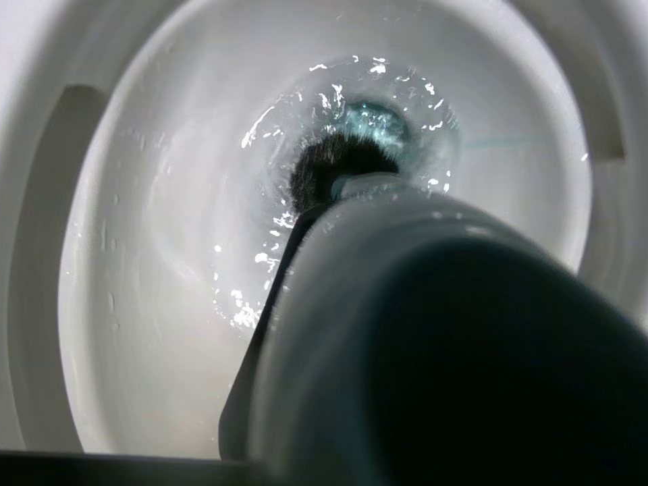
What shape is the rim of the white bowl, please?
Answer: The rim of the bowl is a rounded oval.
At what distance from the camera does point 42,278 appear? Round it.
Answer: Around 25 cm
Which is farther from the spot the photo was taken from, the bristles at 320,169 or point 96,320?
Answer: The bristles at 320,169
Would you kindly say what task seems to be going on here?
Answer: The inside of a toilet is being scrubbed with a brush.
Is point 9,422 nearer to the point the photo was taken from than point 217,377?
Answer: Yes
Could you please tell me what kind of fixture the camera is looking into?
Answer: A white toilet bowl
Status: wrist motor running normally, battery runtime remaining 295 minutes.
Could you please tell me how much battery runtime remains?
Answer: 295 minutes
